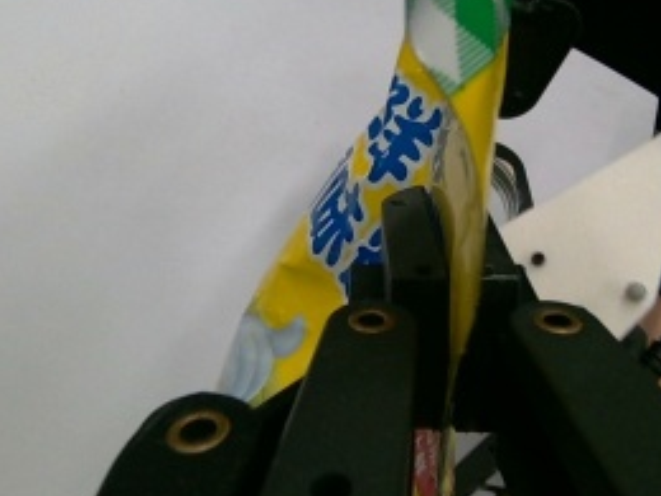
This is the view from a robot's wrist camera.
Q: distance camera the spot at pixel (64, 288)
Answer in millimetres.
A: Approximately 294 millimetres.
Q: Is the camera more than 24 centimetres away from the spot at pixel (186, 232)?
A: Yes.
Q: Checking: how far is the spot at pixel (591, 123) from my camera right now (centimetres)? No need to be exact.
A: Approximately 48 centimetres.
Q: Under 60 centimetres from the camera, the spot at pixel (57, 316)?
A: Yes.
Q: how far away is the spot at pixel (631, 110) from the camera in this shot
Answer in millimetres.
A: Approximately 502 millimetres.
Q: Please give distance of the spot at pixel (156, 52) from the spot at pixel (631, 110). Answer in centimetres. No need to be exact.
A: Approximately 43 centimetres.
